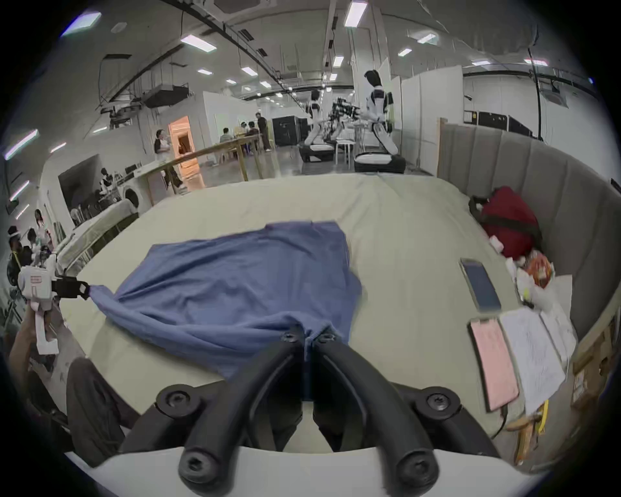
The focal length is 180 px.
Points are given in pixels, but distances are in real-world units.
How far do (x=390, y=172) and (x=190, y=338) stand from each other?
253.2 centimetres

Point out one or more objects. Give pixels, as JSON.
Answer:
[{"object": "phone", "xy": [479, 283]}, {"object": "red bag", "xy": [508, 226]}, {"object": "pink tablet", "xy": [494, 364]}]

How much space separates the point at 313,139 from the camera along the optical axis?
3.35 metres

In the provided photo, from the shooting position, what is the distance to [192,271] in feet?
1.28

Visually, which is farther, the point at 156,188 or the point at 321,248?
the point at 156,188

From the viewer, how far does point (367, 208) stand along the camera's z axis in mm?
583

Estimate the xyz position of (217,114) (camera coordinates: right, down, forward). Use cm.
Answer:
(-359.6, -519.2, 528.4)

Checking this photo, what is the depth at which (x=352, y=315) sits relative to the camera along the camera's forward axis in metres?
0.28

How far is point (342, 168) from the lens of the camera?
2977mm

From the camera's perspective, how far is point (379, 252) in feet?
1.31

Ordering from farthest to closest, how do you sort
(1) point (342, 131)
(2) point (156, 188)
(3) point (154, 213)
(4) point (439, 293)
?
(1) point (342, 131), (2) point (156, 188), (3) point (154, 213), (4) point (439, 293)

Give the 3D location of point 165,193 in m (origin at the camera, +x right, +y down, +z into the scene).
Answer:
(-2.363, -0.905, 2.285)

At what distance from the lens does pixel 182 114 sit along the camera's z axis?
4609 mm

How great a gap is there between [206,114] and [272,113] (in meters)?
2.70

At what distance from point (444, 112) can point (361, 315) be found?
3.00 metres

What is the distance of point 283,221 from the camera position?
1.697 feet

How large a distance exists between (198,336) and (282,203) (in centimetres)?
58.4

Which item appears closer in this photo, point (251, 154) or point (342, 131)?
point (342, 131)
